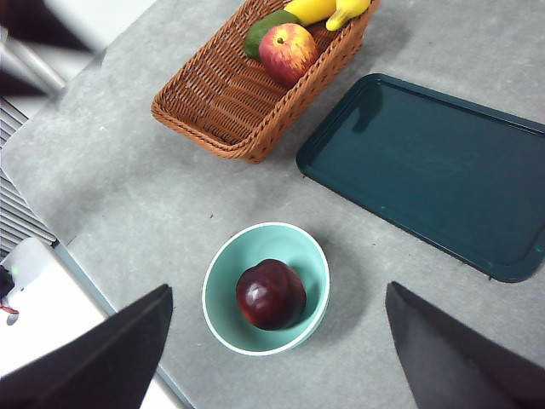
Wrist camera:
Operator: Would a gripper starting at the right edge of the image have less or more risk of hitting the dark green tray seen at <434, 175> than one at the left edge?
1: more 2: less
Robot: 1
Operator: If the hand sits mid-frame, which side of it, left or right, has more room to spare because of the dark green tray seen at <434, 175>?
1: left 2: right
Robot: 1
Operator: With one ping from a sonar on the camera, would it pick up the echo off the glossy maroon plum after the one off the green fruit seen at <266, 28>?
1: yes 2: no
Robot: 2
